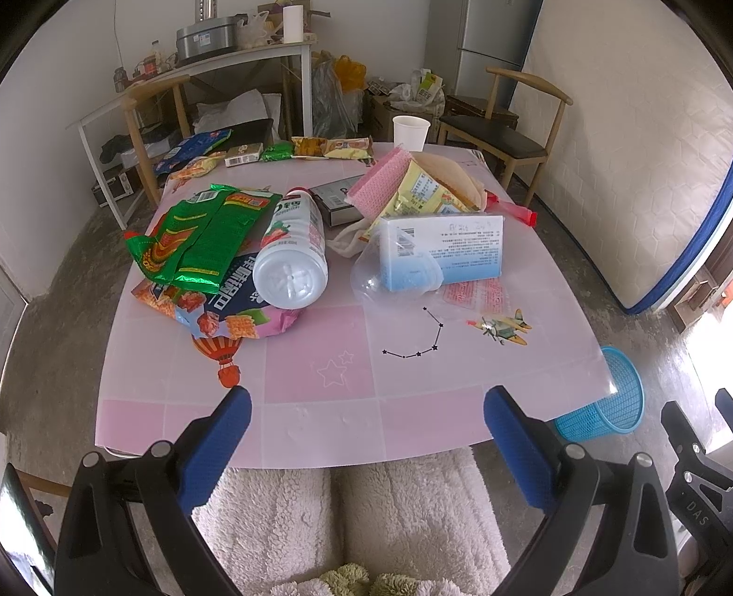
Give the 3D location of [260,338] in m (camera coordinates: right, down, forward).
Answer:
(-0.099, 0.037, 0.252)

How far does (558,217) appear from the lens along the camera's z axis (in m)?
1.245

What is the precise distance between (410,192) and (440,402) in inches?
7.64

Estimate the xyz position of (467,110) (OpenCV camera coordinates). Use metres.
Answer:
(0.505, -0.943, 1.158)

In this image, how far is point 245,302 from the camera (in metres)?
0.260

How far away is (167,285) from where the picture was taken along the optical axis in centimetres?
26.4

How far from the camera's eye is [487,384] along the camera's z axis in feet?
0.761

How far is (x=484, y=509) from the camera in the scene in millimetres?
213

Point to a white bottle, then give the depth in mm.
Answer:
[294, 258], 217 mm

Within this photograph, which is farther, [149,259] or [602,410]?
[602,410]

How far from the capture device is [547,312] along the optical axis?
287 millimetres

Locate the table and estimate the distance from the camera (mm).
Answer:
(318, 418), 209 mm

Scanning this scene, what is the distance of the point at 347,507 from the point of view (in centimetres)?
22.9

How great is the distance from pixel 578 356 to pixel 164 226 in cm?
54.1

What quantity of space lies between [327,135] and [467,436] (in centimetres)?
162.8

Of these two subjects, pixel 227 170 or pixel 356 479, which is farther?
pixel 227 170

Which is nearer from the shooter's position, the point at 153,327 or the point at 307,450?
the point at 307,450

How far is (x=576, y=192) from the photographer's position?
108.0 cm

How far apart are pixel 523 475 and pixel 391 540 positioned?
213mm
